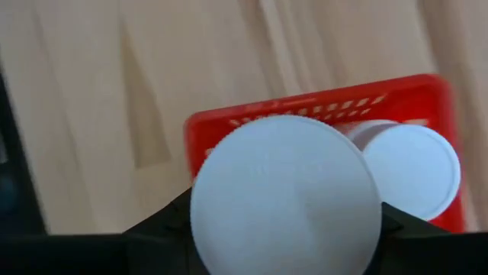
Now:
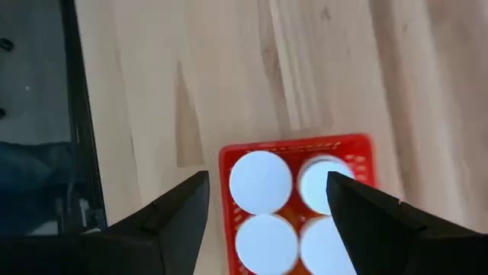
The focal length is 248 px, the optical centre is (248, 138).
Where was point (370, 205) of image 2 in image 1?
on the gripper
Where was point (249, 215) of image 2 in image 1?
hidden
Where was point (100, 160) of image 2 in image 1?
[34, 171]
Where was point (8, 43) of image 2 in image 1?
out of view
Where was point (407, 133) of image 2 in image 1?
[462, 81]
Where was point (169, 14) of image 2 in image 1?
out of view
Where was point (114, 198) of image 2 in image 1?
[60, 220]
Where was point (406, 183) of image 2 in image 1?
[466, 156]
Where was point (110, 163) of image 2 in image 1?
[49, 173]
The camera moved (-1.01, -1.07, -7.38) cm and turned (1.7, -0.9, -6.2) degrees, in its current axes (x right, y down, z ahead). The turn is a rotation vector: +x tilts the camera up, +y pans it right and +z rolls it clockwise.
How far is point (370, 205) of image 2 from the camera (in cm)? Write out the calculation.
In image 1: it moves with the camera, so can't triangulate
Estimated depth ≈ 7.5 cm
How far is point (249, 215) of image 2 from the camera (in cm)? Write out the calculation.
In image 1: hidden, so can't triangulate
Estimated depth ≈ 18.0 cm
